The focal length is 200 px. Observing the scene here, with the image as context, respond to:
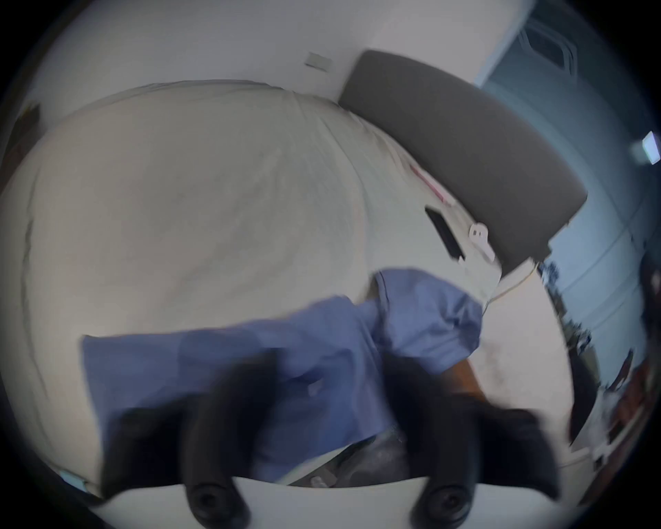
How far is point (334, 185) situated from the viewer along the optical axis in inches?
13.36

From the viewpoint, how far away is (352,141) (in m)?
0.57

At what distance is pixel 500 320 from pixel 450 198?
0.58 meters

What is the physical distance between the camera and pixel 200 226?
0.19 meters

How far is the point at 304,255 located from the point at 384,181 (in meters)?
0.35

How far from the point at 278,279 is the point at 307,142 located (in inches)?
15.43

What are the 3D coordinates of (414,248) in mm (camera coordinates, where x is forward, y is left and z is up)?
(343, -155, 31)

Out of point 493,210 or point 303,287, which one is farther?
point 493,210

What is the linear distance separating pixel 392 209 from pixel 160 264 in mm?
404

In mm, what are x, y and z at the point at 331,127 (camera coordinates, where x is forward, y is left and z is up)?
(584, -1, 487)

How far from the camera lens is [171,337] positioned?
0.11m

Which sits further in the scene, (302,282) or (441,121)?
(441,121)

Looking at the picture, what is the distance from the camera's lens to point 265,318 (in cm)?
16.8

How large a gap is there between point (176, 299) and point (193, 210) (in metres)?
0.11

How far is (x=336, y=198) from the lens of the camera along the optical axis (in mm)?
319

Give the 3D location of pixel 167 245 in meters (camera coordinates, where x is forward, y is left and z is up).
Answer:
(0.157, 0.171, 0.021)

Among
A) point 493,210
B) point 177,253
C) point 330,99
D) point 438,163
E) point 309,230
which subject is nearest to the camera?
point 177,253

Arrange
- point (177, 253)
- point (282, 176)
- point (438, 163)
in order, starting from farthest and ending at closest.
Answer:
1. point (438, 163)
2. point (282, 176)
3. point (177, 253)

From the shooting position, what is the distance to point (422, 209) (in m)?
0.47

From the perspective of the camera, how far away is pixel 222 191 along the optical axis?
22.5 centimetres

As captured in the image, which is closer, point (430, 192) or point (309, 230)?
point (309, 230)

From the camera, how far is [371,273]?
0.26 meters

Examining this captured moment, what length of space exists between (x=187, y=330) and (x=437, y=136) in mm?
1020
